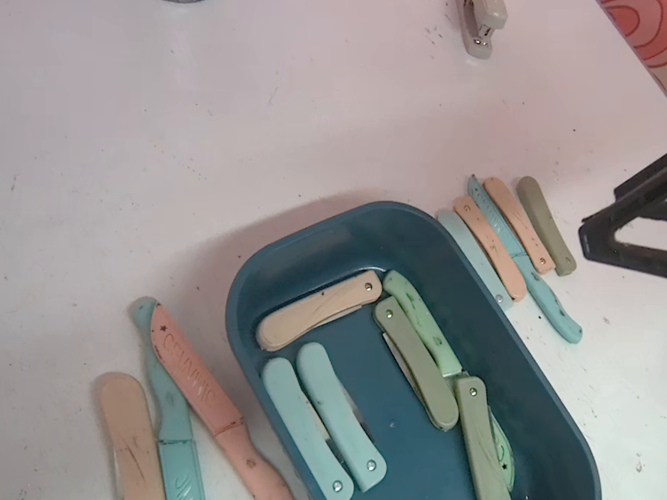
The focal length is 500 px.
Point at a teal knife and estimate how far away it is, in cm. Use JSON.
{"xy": [566, 327], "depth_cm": 42.6}
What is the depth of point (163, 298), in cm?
32.5
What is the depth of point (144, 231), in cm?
33.8
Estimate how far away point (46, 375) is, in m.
0.284
